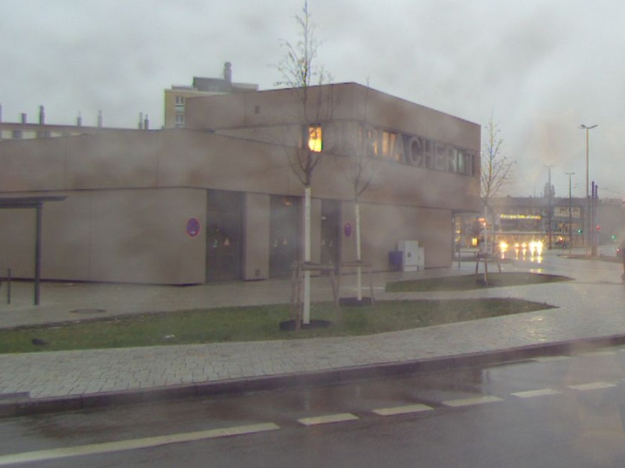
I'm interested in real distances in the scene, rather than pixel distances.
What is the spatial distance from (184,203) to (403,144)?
45.5 ft

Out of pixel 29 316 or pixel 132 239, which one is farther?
pixel 132 239

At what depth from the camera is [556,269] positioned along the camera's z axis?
29.0 m

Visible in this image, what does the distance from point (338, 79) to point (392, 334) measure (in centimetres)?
2223

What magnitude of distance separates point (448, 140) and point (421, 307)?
78.8ft

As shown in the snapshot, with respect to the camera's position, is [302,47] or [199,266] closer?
[302,47]

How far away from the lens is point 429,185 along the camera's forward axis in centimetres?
3708

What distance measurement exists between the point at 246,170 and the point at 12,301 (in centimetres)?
900

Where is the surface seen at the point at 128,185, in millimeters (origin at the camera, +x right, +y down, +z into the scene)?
(-5496, -1446, 25314)

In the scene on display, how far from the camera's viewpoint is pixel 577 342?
10.1m

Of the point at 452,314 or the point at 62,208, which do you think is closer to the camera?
the point at 452,314

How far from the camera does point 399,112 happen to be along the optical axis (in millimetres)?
34673

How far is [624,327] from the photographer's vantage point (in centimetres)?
1078

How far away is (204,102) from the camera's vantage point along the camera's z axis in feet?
118

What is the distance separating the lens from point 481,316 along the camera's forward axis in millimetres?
13215

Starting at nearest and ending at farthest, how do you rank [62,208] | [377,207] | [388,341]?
[388,341]
[62,208]
[377,207]

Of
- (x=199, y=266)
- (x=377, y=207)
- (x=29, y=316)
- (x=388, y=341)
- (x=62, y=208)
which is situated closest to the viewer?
(x=388, y=341)

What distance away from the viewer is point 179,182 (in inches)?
956

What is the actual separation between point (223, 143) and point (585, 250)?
5141cm

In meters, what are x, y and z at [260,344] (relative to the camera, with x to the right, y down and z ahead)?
(-0.65, 1.39, 10.53)

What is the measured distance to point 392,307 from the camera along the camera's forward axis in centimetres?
1696

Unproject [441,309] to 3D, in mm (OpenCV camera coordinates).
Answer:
(2581, 1471, 15307)

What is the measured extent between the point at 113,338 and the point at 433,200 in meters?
27.0
